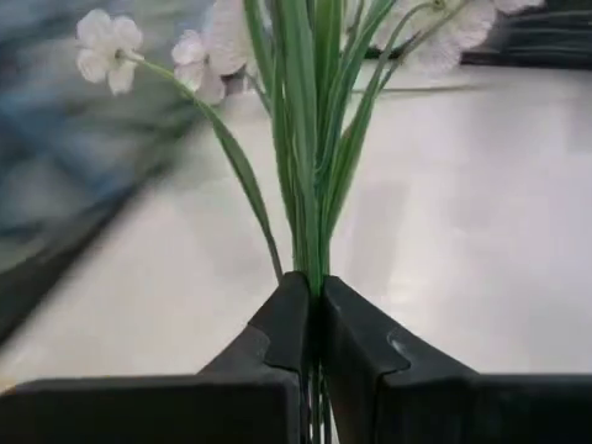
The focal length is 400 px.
Given 10 inches, is the surface at [347, 234] nearer the camera than that? -> no
From this vantage point, how far off is the surface at [370, 380] in inches? -> about 2.4 inches
depth of the surface at [200, 188]
[inches] -> about 20.9 inches
For this image, determine the depth of the surface at [440, 106]. [inches] -> about 21.0 inches
Between the surface at [370, 380] and the surface at [440, 106], how far is it in inches? -> about 21.0 inches
